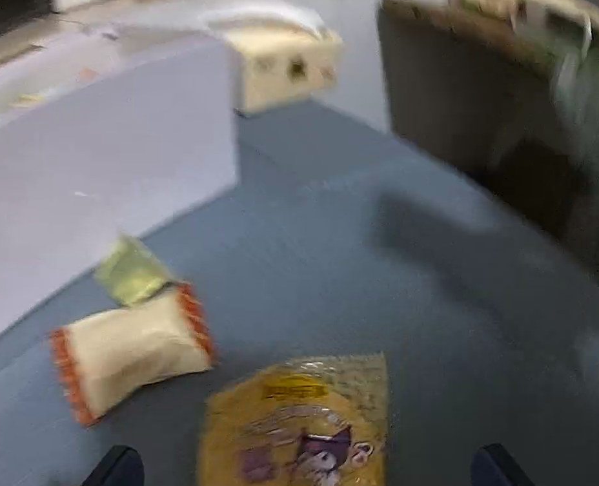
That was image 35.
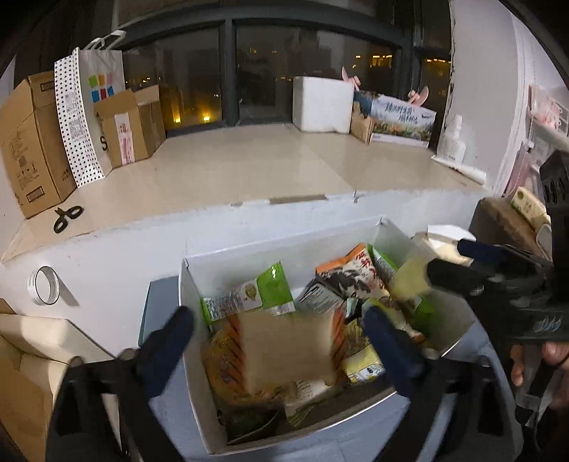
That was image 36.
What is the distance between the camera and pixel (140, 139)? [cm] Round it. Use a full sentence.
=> Relative to the camera, pixel (140, 139) sits at a depth of 43cm.
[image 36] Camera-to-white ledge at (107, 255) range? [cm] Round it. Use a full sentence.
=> Relative to the camera, the white ledge at (107, 255) sits at a depth of 29cm.
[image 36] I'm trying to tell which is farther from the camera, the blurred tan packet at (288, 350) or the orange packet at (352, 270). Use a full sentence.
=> Of the blurred tan packet at (288, 350) and the orange packet at (352, 270), the one farther from the camera is the orange packet.
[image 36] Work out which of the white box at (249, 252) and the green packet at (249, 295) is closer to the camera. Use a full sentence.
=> Of the white box at (249, 252) and the green packet at (249, 295), the shallower in depth is the green packet.
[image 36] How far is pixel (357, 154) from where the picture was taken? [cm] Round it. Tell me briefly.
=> Pixel (357, 154) is at a depth of 47cm.
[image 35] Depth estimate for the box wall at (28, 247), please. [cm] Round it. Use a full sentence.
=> Measured from the camera, the box wall at (28, 247) is 19cm away.
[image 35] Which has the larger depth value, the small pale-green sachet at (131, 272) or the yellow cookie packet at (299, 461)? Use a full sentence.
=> Between the small pale-green sachet at (131, 272) and the yellow cookie packet at (299, 461), the greater distance from the camera belongs to the small pale-green sachet.
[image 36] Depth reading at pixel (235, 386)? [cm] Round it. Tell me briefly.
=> The distance from the camera to pixel (235, 386) is 17cm.
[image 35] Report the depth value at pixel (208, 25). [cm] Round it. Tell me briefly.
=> Pixel (208, 25) lies at roughly 36cm from the camera.
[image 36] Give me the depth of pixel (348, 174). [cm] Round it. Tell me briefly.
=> Pixel (348, 174) has a depth from the camera of 38cm.
